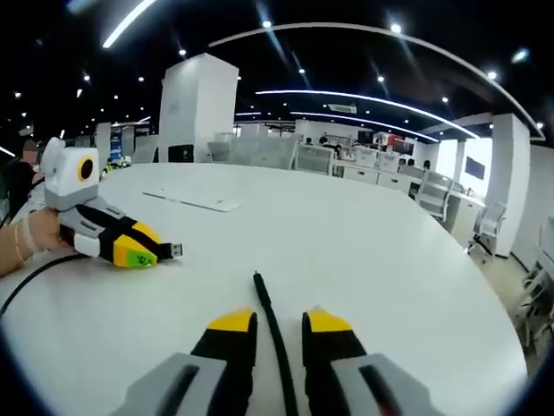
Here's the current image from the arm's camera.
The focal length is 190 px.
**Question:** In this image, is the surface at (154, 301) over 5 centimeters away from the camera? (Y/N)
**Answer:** Y

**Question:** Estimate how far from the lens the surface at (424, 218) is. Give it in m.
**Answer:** approximately 0.379 meters

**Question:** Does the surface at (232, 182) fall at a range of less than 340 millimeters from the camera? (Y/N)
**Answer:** N

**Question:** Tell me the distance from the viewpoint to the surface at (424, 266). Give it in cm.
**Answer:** approximately 18.4 centimeters

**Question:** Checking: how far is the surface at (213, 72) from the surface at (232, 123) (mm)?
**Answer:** approximately 1170 millimeters

